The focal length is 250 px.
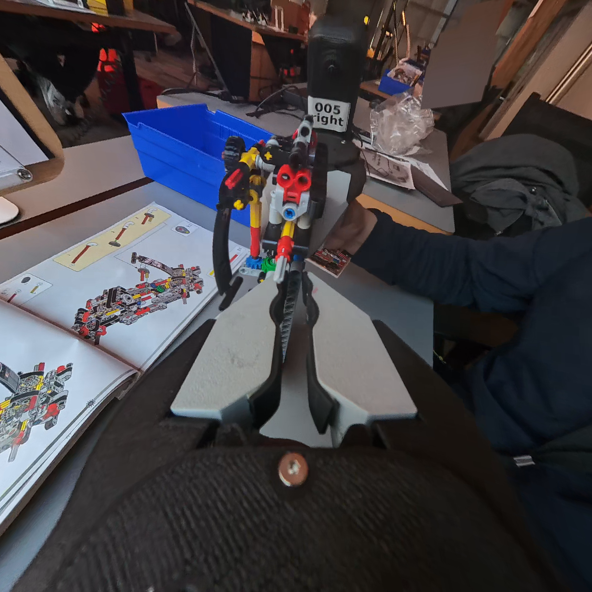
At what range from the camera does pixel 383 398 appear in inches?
2.66

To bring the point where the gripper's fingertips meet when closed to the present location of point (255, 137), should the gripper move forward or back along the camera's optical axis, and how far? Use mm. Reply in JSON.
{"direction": "forward", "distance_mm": 395}

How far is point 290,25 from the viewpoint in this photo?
9.278 ft

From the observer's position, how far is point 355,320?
94 millimetres

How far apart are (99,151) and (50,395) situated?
51.3 centimetres

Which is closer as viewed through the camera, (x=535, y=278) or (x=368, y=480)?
(x=368, y=480)

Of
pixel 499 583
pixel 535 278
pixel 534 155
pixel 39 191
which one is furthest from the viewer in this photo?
pixel 534 155

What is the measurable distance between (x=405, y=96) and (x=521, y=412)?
939mm

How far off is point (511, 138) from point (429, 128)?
1.140 feet

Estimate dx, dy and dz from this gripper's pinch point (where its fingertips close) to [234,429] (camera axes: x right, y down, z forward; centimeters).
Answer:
(-1.5, 4.7, -9.3)

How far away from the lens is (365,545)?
0.04 meters

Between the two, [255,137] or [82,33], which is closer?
[255,137]

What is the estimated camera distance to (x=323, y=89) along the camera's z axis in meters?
0.21

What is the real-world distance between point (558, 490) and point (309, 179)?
35.0cm

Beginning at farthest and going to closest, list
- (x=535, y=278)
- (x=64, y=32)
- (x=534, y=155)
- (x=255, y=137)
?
(x=64, y=32), (x=534, y=155), (x=255, y=137), (x=535, y=278)

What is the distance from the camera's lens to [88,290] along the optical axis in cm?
29.1

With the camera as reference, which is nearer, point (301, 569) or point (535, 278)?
point (301, 569)

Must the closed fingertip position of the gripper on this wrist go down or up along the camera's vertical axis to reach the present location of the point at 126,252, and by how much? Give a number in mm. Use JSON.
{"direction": "up", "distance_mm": 45}

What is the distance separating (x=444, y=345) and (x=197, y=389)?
0.56m

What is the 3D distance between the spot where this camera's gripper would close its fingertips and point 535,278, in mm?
365

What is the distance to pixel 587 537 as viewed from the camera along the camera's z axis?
0.20 meters

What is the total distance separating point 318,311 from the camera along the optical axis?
0.326 ft

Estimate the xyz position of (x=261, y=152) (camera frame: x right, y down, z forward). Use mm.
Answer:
(-18, -75, 130)

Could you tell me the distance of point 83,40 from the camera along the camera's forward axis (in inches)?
51.85

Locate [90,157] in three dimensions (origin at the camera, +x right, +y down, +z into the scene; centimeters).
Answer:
(-39.5, -26.6, 47.8)

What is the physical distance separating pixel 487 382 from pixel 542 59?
7328mm

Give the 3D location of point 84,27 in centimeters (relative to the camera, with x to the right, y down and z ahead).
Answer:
(-111.7, -141.8, 131.3)
